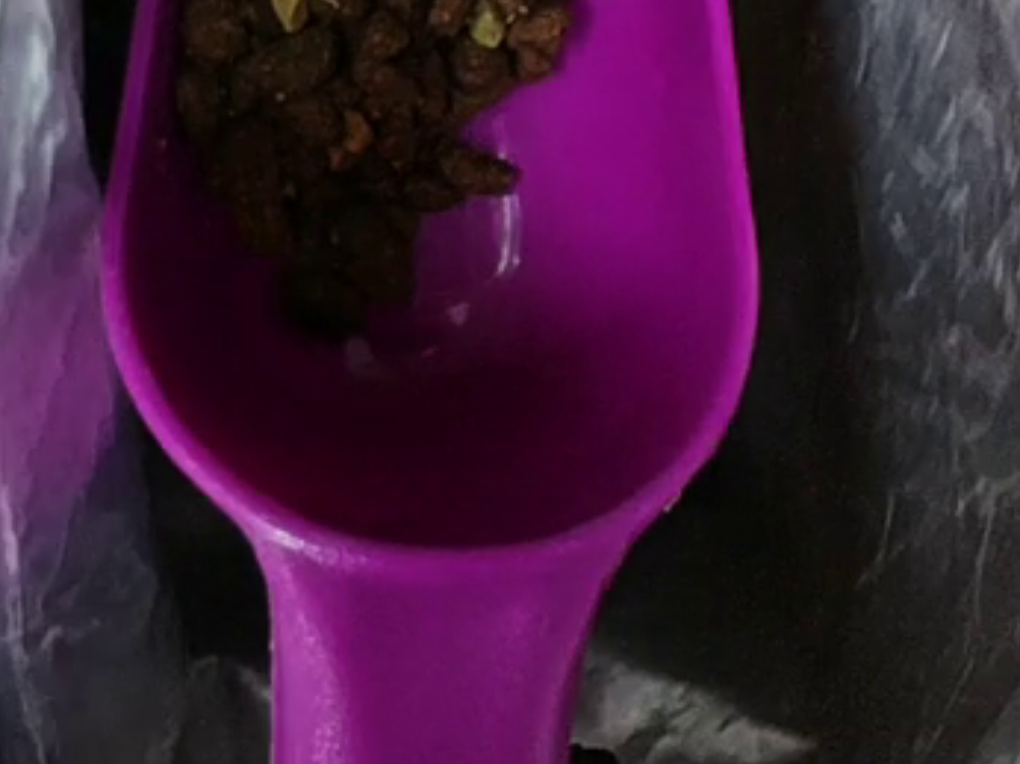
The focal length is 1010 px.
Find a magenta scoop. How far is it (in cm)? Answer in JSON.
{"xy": [440, 482], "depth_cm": 8.9}
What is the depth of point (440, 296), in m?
0.115
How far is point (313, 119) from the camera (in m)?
0.104
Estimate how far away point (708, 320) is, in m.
0.086
